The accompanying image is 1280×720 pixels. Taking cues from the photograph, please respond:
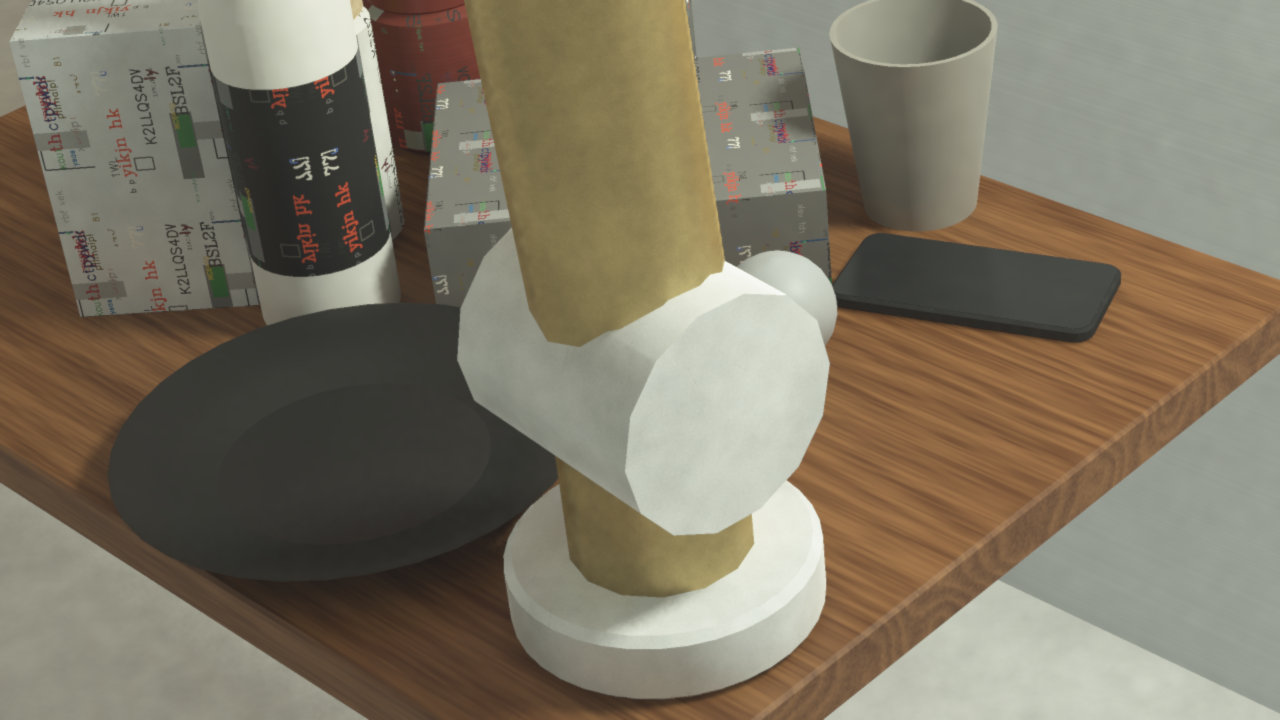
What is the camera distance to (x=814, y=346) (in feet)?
3.394

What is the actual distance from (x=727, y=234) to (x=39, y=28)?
1.221 feet

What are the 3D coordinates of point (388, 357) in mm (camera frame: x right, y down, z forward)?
(-130, -1, 1304)

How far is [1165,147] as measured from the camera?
1751 millimetres

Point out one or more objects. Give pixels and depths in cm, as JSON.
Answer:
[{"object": "phone", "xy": [978, 287], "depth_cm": 130.8}, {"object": "cup", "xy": [916, 105], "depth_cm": 132.3}]

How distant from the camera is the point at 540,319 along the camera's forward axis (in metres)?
1.021

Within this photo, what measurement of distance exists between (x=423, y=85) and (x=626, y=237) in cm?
52.5

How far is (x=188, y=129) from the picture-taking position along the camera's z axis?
132.0 cm

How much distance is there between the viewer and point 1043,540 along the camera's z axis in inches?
46.51

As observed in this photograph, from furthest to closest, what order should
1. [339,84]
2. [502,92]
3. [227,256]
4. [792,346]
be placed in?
1. [227,256]
2. [339,84]
3. [792,346]
4. [502,92]

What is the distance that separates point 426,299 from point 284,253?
0.090 m

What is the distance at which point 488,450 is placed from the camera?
123.4 cm

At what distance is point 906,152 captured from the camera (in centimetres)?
134.4

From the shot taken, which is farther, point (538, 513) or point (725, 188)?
point (725, 188)

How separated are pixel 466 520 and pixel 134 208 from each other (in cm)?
30.1

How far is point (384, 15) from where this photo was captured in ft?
4.796

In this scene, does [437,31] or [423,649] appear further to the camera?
[437,31]

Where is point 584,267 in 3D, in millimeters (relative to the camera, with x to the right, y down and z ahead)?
(-22, -36, 985)
